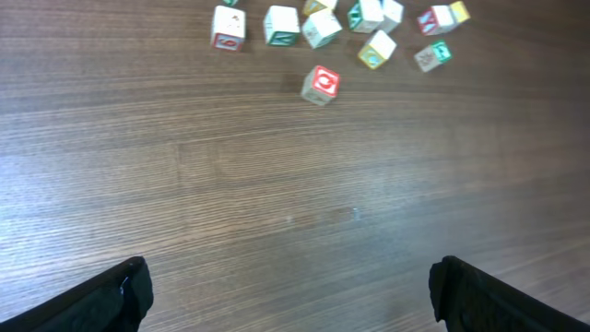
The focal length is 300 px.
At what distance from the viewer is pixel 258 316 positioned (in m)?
0.292

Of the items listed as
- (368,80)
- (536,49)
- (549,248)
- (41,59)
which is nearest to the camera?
(41,59)

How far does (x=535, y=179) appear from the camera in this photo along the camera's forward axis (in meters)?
0.489

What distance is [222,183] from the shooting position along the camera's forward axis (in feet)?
0.984

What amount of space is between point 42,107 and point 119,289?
259mm

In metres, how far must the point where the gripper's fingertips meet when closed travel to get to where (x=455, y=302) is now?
0.048

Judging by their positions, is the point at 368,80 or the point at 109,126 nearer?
the point at 109,126

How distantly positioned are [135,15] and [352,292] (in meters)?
0.370

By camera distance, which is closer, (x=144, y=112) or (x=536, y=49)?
(x=144, y=112)

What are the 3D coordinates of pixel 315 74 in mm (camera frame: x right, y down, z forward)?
(21, -101, 328)

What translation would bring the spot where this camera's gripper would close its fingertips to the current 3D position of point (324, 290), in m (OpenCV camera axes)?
(0.031, 0.100, 0.225)

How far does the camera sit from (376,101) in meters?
0.391

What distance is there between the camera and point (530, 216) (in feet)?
1.536

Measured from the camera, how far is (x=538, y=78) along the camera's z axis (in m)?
0.541

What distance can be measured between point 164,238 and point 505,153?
19.75 inches

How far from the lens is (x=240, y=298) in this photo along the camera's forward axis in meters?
0.288

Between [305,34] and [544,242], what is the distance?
0.486 meters

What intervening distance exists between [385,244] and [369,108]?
17.1 cm

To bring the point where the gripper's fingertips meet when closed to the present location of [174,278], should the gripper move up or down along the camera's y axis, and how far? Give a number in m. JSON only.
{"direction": "down", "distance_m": 0.067}

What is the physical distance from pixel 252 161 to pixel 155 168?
0.093 m

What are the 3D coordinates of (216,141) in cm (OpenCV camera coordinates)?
(-8.2, -2.6, 30.5)

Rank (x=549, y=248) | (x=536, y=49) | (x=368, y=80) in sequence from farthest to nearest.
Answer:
(x=536, y=49)
(x=549, y=248)
(x=368, y=80)

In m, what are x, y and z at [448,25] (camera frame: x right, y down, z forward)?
(0.221, -0.206, 0.431)

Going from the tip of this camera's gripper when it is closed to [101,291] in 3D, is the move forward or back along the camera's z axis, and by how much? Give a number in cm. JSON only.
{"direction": "back", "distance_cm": 2.3}

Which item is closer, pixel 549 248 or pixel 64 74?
pixel 64 74

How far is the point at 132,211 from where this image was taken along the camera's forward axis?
0.267m

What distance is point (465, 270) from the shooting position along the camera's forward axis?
8.3 cm
